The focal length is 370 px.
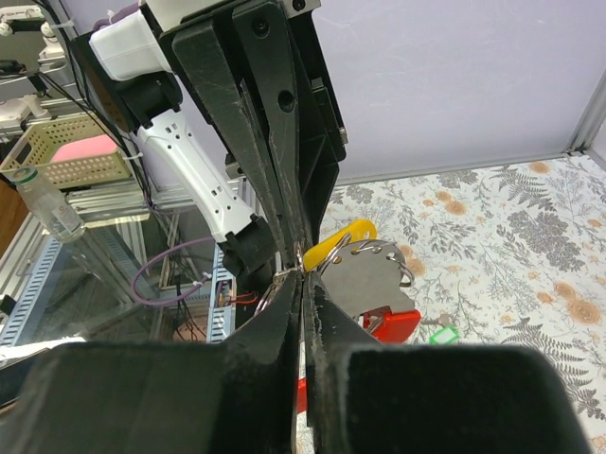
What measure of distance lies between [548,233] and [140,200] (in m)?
0.861

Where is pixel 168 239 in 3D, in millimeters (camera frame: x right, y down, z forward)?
(-289, 18, 775)

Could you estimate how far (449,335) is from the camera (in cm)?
56.7

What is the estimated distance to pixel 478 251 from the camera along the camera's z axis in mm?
674

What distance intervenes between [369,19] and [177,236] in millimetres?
559

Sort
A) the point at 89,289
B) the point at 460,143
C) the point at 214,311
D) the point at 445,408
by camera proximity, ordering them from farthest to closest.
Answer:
the point at 460,143 > the point at 89,289 > the point at 214,311 > the point at 445,408

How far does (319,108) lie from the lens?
0.198m

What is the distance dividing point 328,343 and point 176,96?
1.677 feet

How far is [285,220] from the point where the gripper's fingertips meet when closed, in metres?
0.038

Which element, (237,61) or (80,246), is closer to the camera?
(237,61)

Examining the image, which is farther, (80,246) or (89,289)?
(80,246)

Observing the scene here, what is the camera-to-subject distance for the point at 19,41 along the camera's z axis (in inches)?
57.71

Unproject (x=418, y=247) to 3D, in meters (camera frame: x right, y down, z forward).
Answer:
(0.209, 0.030, 0.693)

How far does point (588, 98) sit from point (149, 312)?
39.65 inches

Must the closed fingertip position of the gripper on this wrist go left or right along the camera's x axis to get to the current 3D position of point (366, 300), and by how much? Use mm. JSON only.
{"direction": "right", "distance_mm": 26}

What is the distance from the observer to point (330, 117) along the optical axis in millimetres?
207

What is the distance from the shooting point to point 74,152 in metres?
0.922

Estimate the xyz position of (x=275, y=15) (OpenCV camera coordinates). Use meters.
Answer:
(-0.013, -0.092, 0.156)

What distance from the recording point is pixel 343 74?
719 millimetres

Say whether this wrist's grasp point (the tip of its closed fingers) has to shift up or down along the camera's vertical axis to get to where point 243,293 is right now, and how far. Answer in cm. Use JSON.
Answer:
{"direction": "down", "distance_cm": 9.0}

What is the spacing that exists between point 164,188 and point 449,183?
650 millimetres

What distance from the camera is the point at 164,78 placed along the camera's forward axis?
0.493m

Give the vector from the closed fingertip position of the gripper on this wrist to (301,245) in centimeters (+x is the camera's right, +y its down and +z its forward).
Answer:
(-0.2, -1.2, 2.7)

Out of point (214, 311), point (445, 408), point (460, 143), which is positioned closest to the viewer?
point (445, 408)

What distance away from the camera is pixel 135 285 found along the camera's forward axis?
0.694m

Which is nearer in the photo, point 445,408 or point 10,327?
point 445,408

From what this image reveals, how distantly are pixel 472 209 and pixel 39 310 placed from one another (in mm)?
852
